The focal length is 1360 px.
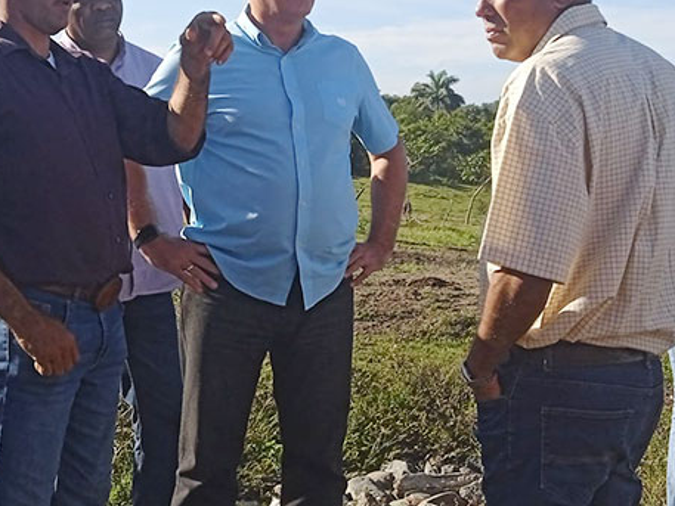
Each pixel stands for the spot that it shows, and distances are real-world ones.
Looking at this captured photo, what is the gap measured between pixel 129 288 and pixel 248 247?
33.1 inches

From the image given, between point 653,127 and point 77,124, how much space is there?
4.94 ft

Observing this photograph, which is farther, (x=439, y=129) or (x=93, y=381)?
(x=439, y=129)

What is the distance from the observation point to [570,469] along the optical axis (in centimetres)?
304

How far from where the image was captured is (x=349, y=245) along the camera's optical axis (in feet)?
15.0

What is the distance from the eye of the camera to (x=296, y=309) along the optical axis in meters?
4.40

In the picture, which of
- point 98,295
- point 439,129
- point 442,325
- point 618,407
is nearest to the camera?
point 618,407

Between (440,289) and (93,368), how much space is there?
8.96 m

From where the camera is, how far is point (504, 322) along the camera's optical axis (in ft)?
10.0

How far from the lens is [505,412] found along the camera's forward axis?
313 cm

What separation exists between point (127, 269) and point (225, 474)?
935 mm

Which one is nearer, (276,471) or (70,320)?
(70,320)

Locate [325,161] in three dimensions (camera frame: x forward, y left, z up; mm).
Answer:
(4516, 39, 302)

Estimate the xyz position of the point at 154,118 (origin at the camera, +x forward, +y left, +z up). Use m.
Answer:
(3.95, 0.53, 0.39)

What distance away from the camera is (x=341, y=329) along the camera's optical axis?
4.48 meters

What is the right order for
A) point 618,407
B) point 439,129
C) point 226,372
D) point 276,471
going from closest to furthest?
point 618,407, point 226,372, point 276,471, point 439,129

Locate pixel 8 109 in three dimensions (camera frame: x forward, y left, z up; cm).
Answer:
(349, 84, 36)

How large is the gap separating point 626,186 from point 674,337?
1.27ft

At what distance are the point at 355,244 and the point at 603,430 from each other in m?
1.74

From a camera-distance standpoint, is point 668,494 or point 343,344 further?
point 668,494

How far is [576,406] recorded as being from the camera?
3062mm

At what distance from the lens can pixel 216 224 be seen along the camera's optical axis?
14.7 feet

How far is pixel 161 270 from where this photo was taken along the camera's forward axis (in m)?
4.67
